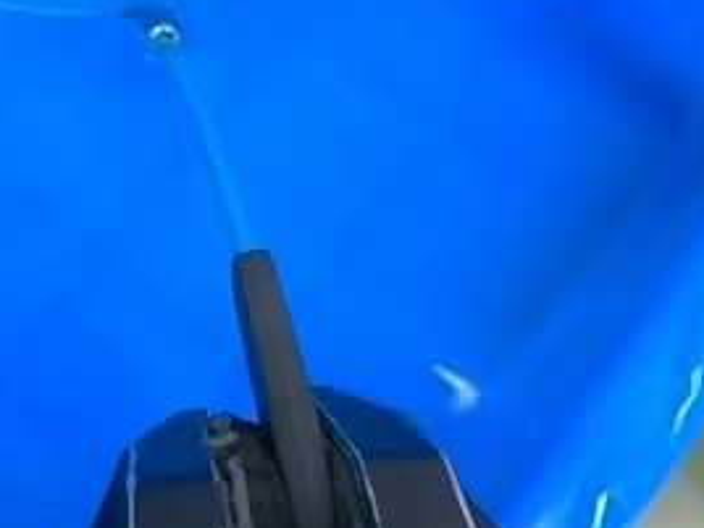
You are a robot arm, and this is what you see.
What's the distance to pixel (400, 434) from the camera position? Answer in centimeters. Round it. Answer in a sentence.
From the lens, pixel (400, 434) is about 8 centimeters away.
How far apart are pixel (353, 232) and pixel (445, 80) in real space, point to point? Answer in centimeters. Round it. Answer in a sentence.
Between pixel (353, 232) and pixel (445, 80), the distance is 3 centimeters.
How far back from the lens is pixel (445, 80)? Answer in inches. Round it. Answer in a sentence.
Pixel (445, 80) appears at a camera distance of 7 inches.
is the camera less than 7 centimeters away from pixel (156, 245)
no
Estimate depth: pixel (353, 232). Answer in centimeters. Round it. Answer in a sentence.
In this image, the depth of pixel (353, 232) is roughly 18 centimeters.
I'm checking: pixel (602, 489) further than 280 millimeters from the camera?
no
